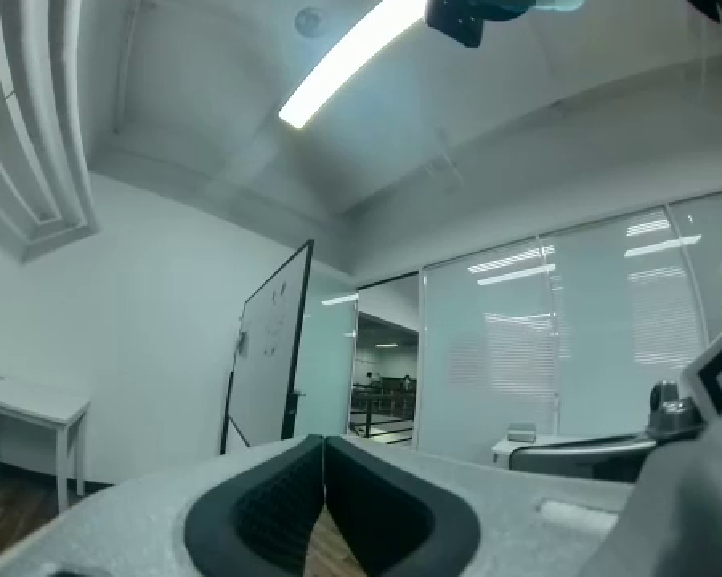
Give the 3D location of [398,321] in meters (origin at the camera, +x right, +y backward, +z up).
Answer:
(0.570, -3.620, -0.485)

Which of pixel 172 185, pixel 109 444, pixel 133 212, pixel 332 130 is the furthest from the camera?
pixel 332 130

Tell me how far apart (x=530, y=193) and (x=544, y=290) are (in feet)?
3.05

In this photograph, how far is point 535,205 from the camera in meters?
1.94

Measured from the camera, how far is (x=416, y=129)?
2201mm

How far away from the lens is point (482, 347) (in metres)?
1.88

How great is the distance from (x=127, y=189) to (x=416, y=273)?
9.316 ft

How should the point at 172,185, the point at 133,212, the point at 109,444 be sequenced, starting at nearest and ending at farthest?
the point at 109,444, the point at 133,212, the point at 172,185

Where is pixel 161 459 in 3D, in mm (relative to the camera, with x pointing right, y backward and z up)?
(-1489, -1176, -1280)

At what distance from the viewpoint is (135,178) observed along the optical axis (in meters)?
1.54

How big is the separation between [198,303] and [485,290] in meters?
2.42

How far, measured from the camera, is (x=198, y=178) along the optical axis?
2005 millimetres

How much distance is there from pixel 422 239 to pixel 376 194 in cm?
107.2

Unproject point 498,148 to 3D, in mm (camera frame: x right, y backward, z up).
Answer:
(1466, -2315, 1493)

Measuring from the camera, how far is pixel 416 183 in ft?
9.69

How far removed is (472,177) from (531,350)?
1.81 meters

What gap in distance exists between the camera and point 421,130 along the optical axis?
7.247 feet

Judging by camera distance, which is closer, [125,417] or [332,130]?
[125,417]

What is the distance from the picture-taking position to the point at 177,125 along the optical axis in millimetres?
1844

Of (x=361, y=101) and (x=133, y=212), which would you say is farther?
(x=361, y=101)

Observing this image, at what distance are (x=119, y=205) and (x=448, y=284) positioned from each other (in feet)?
9.74

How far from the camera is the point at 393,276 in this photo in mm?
2750

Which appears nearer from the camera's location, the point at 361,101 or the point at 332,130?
the point at 361,101
